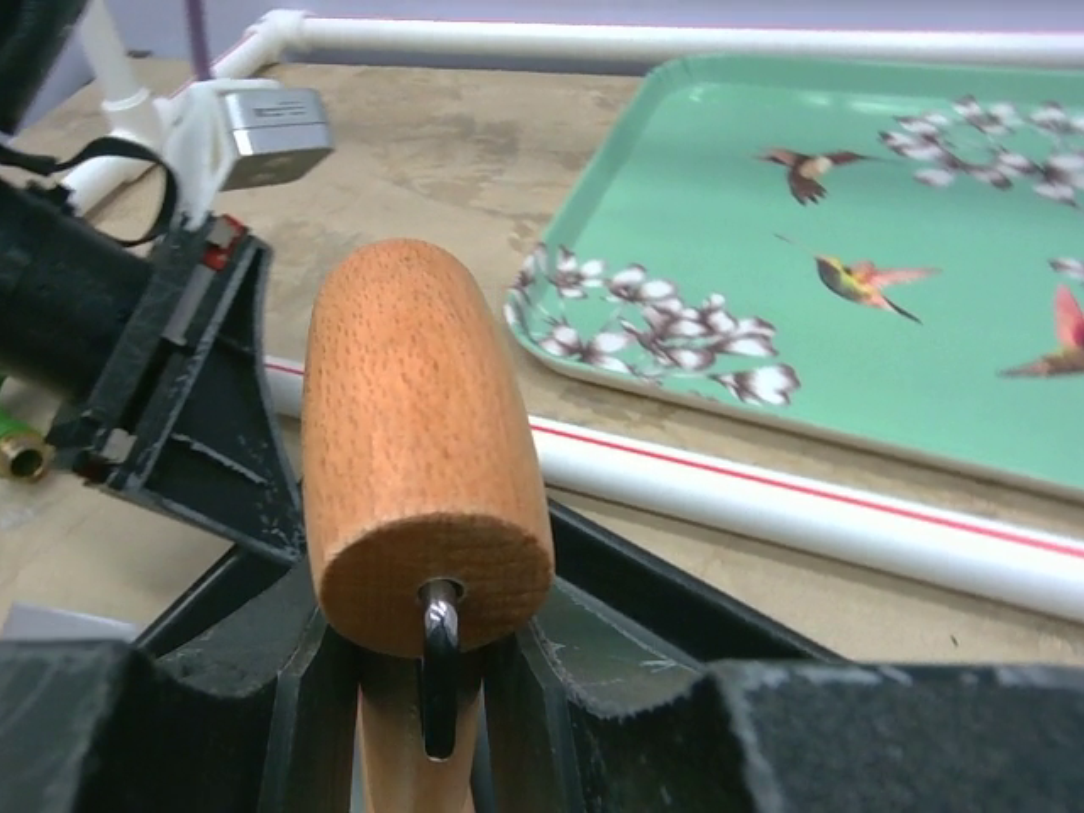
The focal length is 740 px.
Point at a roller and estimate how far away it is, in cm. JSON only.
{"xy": [427, 517], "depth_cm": 7.5}
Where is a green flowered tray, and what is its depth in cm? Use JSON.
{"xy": [830, 263], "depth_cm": 35.7}
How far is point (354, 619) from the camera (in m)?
0.082
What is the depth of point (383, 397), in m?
0.086
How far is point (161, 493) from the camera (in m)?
0.241
